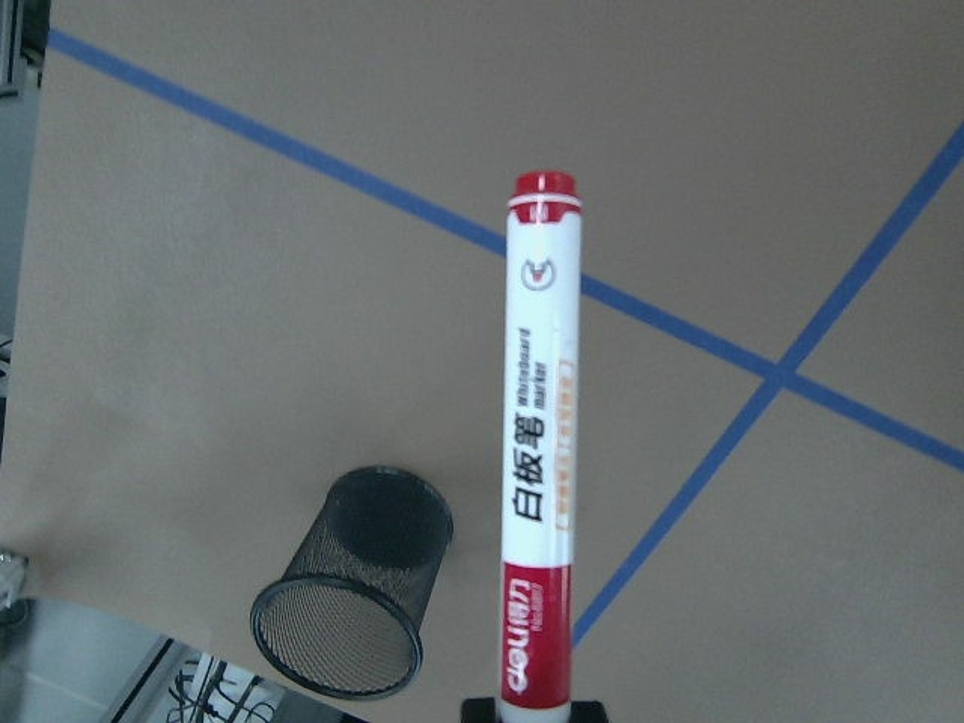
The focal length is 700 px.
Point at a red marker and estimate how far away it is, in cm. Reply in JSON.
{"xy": [544, 237], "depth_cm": 11.6}
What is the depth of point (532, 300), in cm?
11.7
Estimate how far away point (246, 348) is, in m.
0.402
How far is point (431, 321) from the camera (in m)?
0.375
